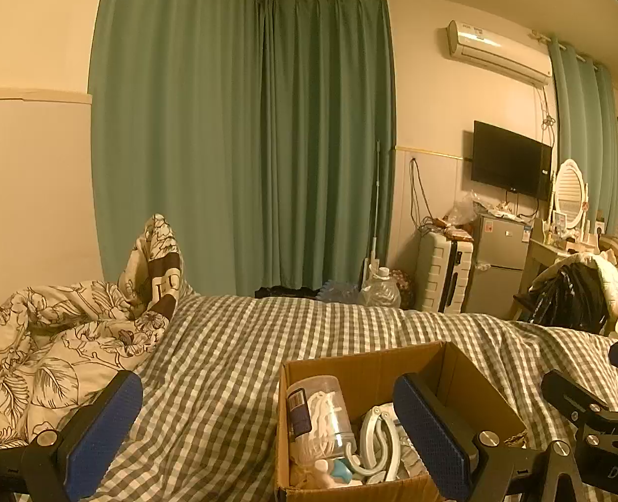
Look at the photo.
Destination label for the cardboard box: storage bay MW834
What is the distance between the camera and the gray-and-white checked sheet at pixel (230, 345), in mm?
approx. 494 mm
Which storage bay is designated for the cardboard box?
The cardboard box is designated for storage bay MW834.
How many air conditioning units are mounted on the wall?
One
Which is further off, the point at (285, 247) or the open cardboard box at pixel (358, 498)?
the point at (285, 247)
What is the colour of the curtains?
Green
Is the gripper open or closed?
Open
